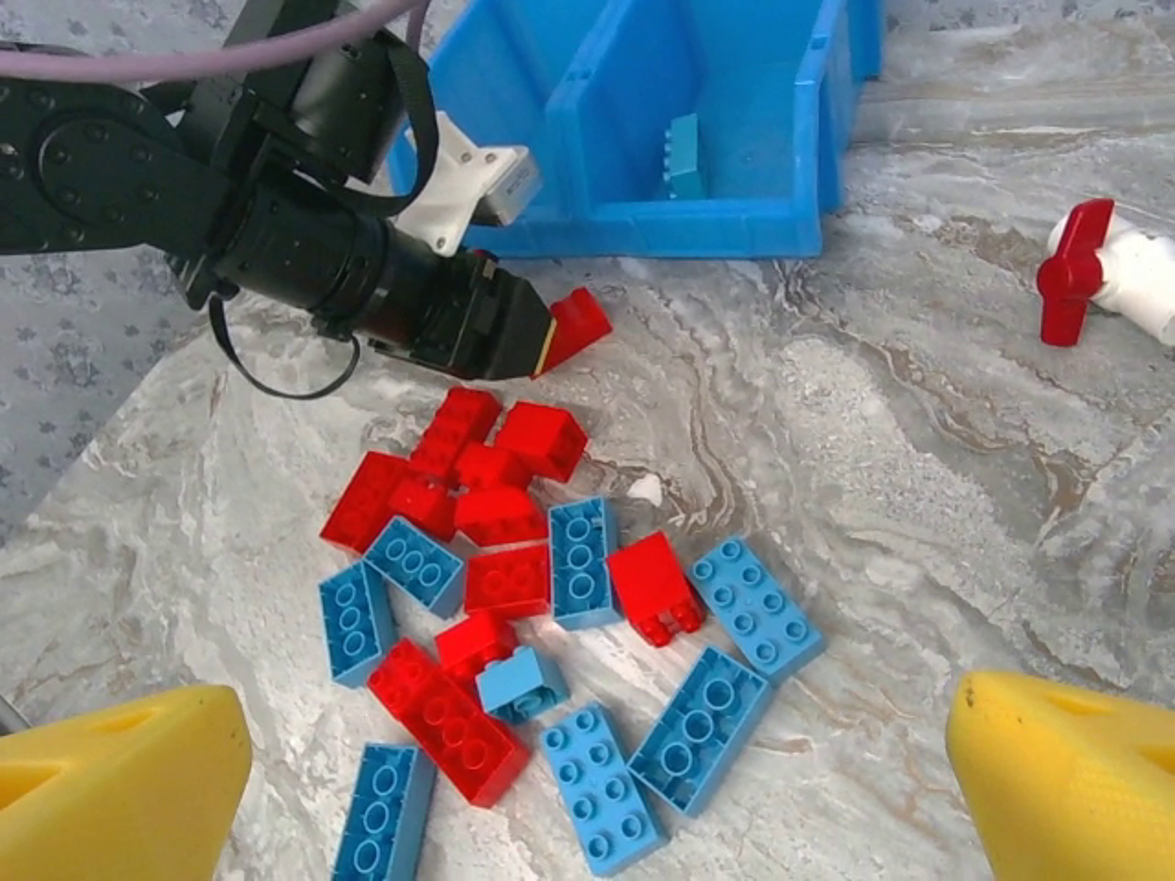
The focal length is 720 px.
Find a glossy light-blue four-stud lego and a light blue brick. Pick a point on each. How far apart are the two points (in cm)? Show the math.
Glossy light-blue four-stud lego: pixel (380, 843), depth ≈ 32.5 cm
Light blue brick: pixel (617, 826), depth ≈ 29.3 cm
Difference across the image ≈ 11.0 cm
Depth difference = 32.5 - 29.3 = 3.2 cm
Straight-line distance = √(difference across the image² + depth difference²) = √(11.0² + 3.2²) = 11.5 cm
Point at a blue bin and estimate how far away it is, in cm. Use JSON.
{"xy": [581, 81], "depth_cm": 43.9}
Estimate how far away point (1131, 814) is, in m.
0.064
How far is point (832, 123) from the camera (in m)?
0.400
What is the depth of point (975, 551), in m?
0.320
